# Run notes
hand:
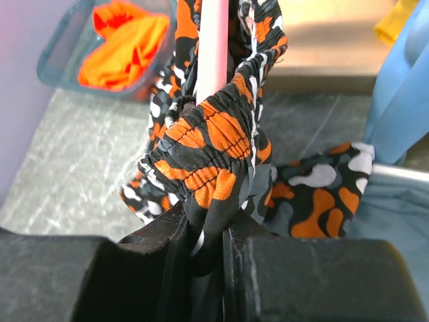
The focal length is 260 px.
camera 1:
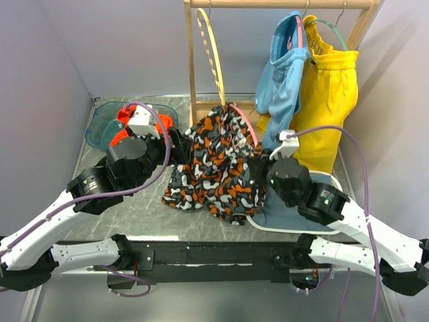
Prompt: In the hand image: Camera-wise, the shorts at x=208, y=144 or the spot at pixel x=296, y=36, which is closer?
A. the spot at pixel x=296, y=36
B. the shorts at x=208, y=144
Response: B

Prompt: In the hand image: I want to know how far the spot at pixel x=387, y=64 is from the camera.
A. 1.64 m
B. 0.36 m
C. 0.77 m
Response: B

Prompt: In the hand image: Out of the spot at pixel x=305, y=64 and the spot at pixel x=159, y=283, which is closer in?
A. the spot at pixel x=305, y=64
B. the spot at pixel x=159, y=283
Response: B

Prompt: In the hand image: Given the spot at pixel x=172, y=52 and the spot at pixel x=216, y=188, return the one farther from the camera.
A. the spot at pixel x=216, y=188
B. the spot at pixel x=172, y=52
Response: B

